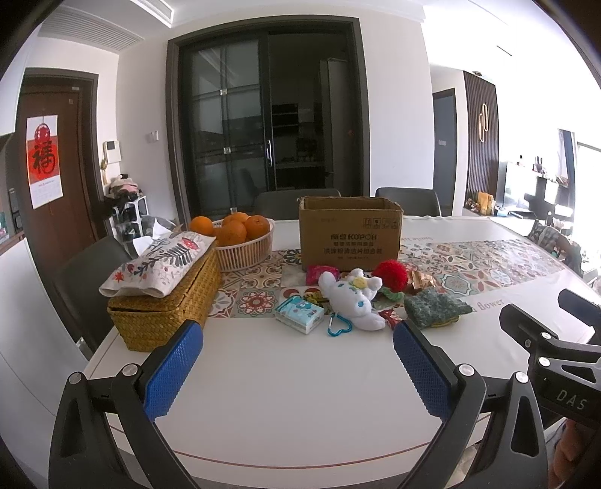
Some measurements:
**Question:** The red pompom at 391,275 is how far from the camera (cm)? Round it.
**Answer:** I'd estimate 42cm.

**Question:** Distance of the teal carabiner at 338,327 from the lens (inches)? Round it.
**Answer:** Approximately 15in.

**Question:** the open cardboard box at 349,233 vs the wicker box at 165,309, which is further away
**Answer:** That's the open cardboard box.

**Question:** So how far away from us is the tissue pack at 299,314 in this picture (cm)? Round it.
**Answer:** Estimated at 38cm.

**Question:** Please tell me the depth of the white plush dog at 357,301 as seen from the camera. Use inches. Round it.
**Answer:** Maybe 15in.

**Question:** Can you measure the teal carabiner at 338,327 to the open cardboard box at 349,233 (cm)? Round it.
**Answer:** They're about 21cm apart.

